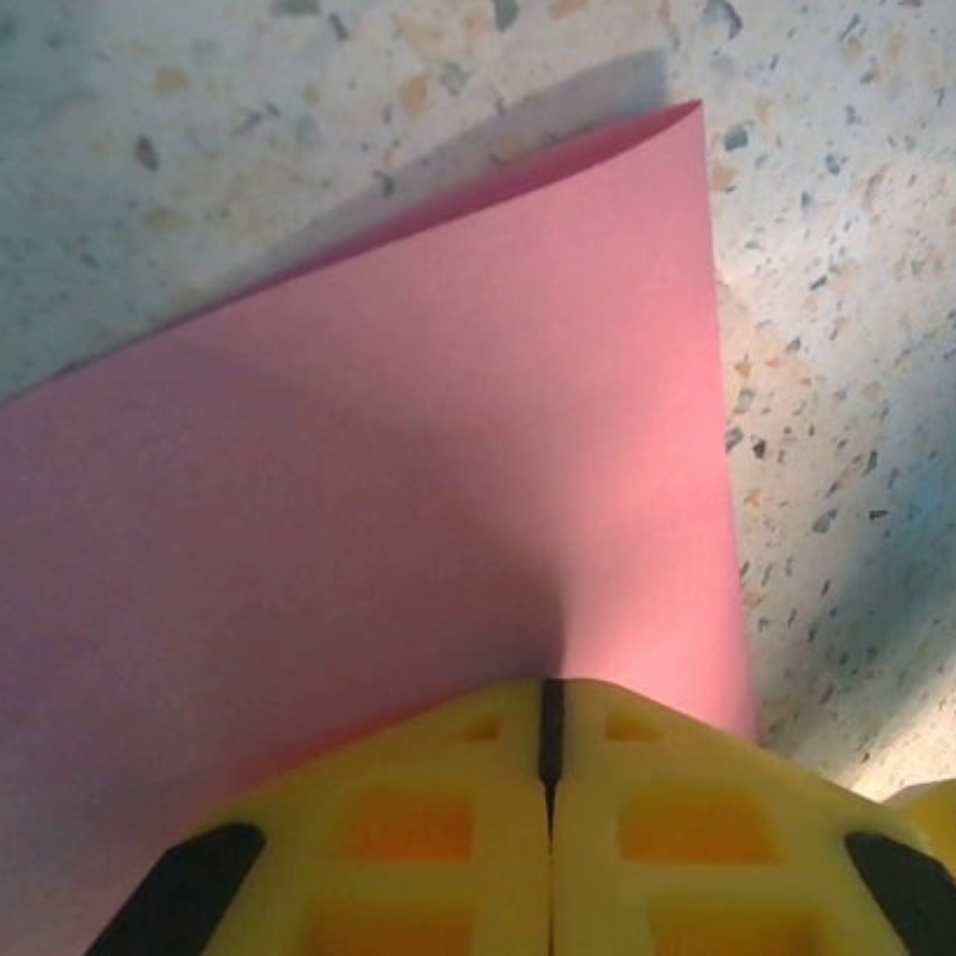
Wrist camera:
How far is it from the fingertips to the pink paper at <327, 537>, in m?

0.037 m

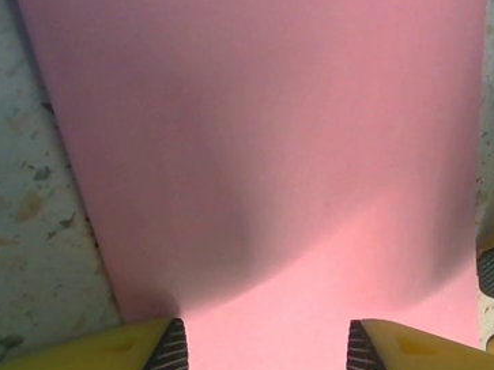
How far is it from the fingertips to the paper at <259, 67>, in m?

0.048 m

